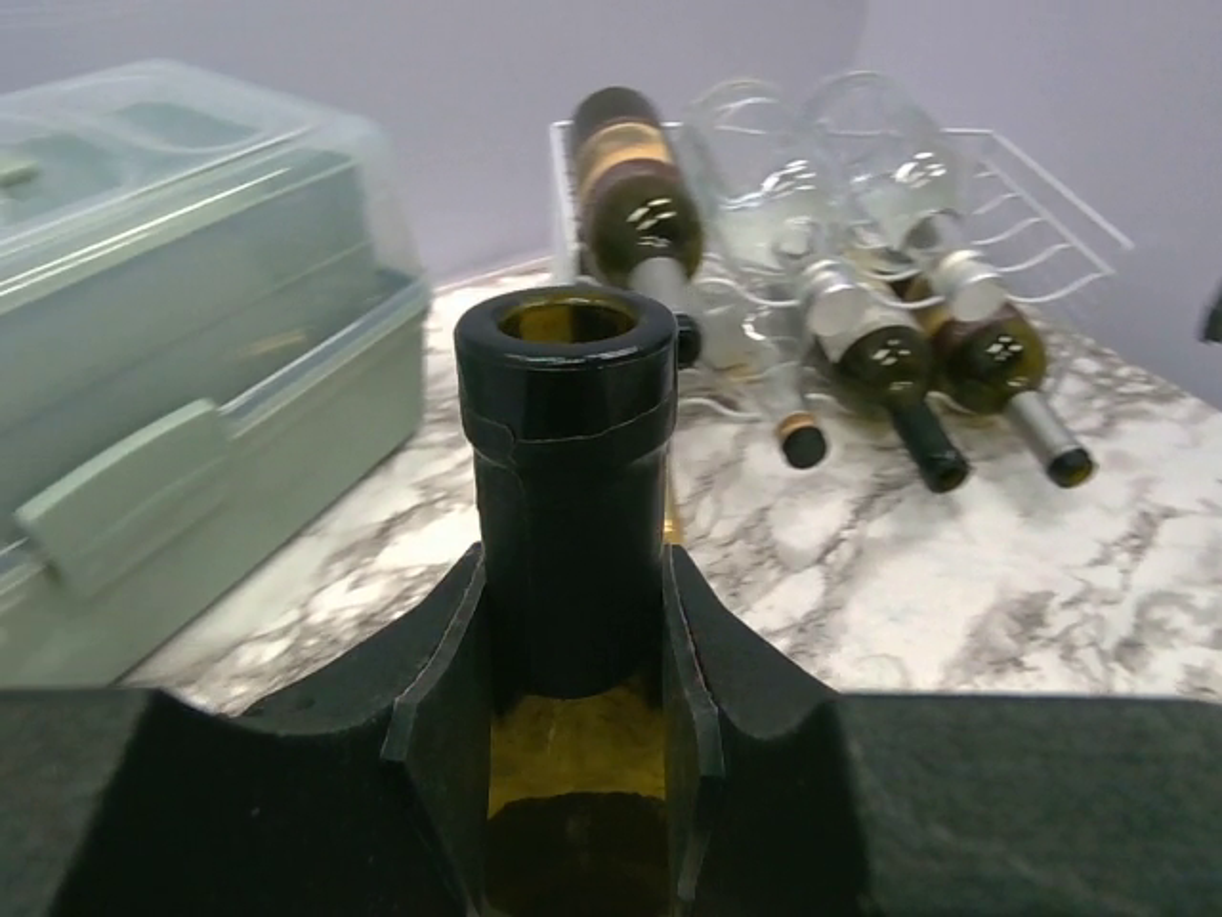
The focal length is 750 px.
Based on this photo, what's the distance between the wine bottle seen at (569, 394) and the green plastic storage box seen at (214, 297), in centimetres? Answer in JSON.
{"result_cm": 32.5}

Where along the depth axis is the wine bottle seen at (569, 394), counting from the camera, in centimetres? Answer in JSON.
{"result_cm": 8.9}

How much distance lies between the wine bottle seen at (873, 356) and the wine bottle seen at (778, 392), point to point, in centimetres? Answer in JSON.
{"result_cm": 8.5}

